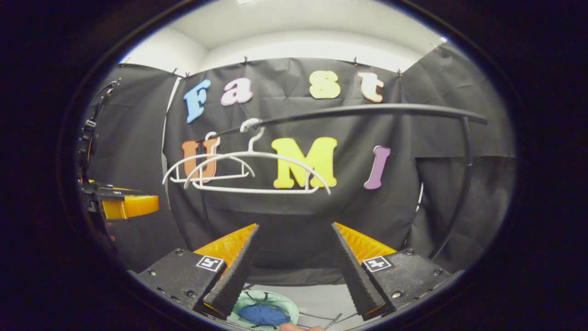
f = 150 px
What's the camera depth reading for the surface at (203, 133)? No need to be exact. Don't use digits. Seventy-four centimetres
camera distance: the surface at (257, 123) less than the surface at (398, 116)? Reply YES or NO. YES
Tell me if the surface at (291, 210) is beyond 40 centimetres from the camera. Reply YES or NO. YES
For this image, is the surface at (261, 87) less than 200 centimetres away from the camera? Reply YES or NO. YES
